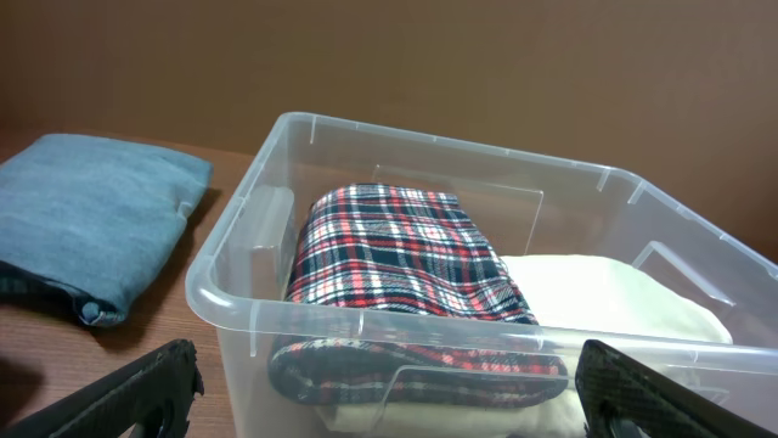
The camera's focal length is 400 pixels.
<question>Is the TCP nearer the white garment at x=587, y=292 or the container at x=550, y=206?</question>
<answer>white garment</answer>
<question>The plaid shirt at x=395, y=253 is how far from the camera? I need it in cm. Just the number.</question>
<answer>28.9</answer>
<question>teleop check: sideways distance from claw to the plaid shirt? I need it in cm.</question>
<answer>right 0.3</answer>
